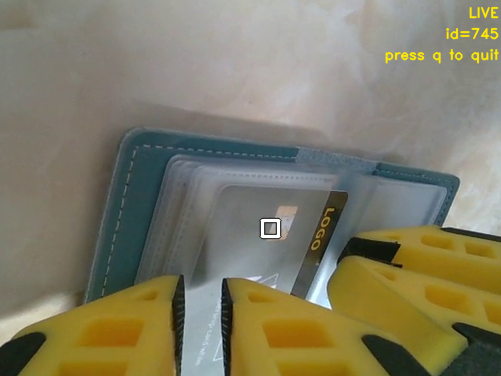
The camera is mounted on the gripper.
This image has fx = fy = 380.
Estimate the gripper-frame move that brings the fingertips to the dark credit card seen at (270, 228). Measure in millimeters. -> right: 19, up: 6 and forward: 18
